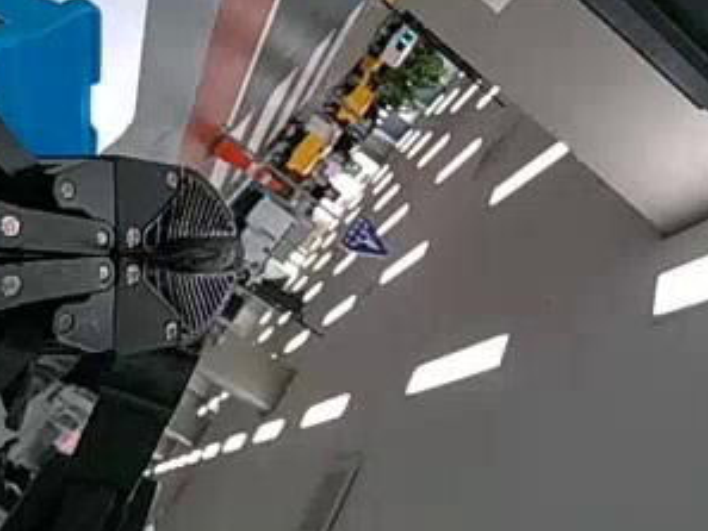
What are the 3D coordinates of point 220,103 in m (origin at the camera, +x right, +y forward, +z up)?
(-1.102, 4.365, 1.354)

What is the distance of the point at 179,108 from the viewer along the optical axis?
3.67m

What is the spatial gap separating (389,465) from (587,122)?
8.524 feet

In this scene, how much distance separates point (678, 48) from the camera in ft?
4.32

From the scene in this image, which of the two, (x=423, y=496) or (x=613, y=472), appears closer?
(x=613, y=472)

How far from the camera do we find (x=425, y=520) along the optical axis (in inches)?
114.29

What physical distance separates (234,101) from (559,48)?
321.3 centimetres

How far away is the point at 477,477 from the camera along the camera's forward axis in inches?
107.38

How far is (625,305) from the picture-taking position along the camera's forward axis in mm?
2547

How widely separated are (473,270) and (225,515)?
13.171ft

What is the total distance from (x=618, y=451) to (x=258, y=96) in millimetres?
4697

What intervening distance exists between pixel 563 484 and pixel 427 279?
3397 mm

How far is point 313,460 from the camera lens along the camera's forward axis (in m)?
4.86

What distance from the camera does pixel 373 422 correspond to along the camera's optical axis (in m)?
4.30

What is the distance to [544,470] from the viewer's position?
2.34 m

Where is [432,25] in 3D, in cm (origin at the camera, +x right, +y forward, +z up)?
(37.7, 241.1, 115.2)

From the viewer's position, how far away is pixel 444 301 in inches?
186.00

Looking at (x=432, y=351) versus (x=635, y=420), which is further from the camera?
(x=432, y=351)

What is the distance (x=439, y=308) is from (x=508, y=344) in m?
1.41

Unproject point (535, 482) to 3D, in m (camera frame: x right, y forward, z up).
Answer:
(0.845, 2.349, -1.012)

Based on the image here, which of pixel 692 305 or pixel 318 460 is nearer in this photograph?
pixel 692 305

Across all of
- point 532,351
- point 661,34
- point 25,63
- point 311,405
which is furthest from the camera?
point 311,405

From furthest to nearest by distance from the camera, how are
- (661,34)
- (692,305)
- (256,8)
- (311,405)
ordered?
(311,405)
(256,8)
(692,305)
(661,34)
